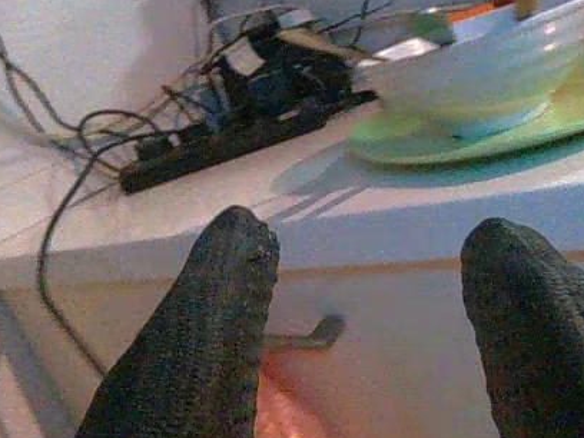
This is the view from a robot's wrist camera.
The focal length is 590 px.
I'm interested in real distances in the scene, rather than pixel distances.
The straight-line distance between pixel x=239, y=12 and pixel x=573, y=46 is 0.733m.
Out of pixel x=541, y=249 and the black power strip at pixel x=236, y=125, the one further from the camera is the black power strip at pixel x=236, y=125.
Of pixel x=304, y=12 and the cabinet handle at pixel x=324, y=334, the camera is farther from pixel x=304, y=12.
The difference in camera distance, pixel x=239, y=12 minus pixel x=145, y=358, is 0.905m.
